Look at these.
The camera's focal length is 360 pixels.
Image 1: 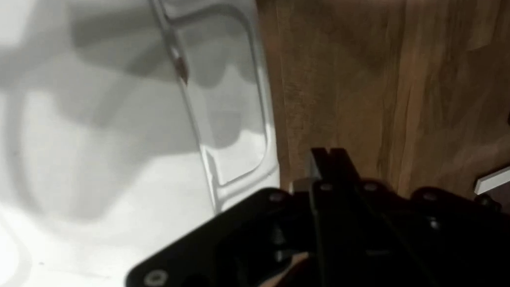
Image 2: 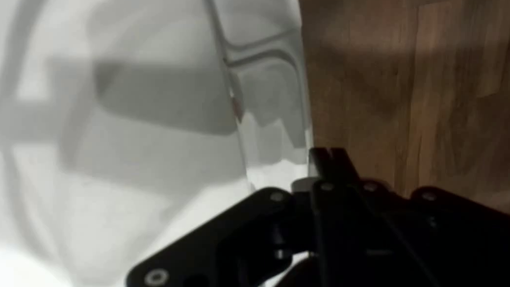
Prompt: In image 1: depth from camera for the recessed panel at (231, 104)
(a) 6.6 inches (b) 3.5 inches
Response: a

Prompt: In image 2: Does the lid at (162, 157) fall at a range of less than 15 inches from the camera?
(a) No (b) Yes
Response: b

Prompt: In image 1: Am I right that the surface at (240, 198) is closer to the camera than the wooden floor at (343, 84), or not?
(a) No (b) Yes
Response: b

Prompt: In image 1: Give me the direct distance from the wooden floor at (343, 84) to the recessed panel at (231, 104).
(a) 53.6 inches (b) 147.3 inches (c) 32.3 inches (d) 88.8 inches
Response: c

